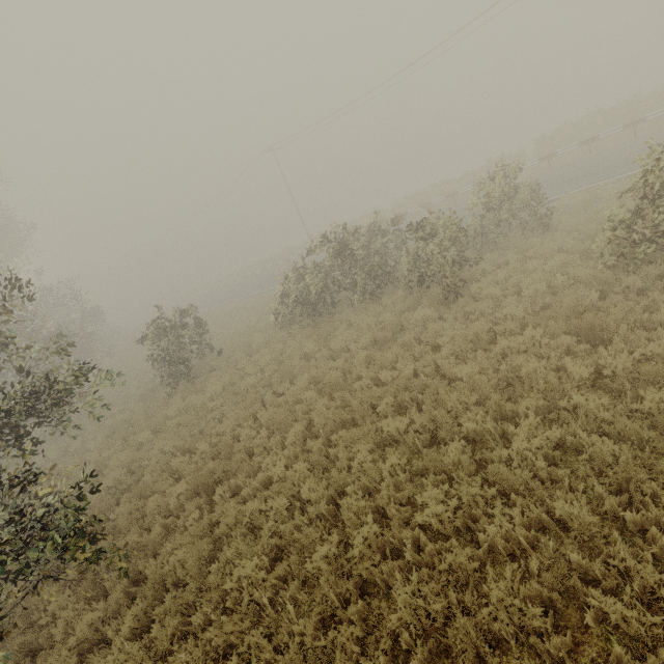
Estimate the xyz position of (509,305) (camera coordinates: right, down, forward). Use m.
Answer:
(4.72, -0.70, 8.81)

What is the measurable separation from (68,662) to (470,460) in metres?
7.73

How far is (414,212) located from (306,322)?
1912 cm

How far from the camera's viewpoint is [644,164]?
7660mm

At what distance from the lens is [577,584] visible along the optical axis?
3.55m

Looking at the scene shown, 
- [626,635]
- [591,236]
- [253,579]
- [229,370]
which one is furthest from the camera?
[229,370]

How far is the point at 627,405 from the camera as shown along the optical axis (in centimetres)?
518

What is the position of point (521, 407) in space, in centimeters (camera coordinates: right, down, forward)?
(331, 132, 581)

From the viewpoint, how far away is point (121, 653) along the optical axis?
514 cm

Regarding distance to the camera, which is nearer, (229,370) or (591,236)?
(591,236)

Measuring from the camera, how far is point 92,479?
11305mm

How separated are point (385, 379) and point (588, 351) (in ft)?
13.9

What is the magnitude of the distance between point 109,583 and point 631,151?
2459cm

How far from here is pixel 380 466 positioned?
6.05 m

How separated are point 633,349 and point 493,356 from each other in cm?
230

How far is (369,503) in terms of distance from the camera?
554cm

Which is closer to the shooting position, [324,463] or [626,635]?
[626,635]

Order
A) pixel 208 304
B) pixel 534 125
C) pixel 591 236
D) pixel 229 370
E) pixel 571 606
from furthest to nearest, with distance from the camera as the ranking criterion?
pixel 534 125 > pixel 208 304 > pixel 229 370 > pixel 591 236 > pixel 571 606

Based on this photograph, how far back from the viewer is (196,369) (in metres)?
16.2

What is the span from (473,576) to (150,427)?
12.3 meters

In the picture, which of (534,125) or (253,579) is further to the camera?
(534,125)

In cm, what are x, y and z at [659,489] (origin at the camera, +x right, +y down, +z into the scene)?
(395, 190, 400)

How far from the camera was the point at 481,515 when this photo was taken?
4.61 m
